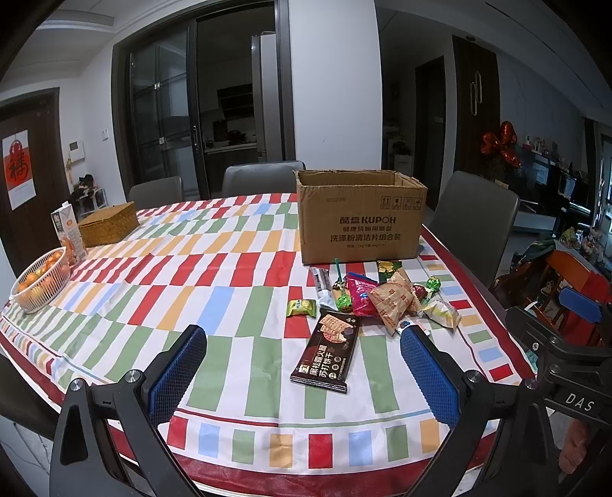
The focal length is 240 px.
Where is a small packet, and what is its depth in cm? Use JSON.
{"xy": [301, 307], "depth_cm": 32.6}
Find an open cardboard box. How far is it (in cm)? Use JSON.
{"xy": [360, 222], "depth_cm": 39.3}
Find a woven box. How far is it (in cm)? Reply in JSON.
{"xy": [109, 224], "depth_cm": 56.3}
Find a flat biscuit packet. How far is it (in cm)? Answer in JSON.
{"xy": [327, 352], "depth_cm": 25.6}
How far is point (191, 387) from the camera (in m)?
0.224
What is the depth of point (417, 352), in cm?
8.6
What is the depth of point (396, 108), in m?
3.244
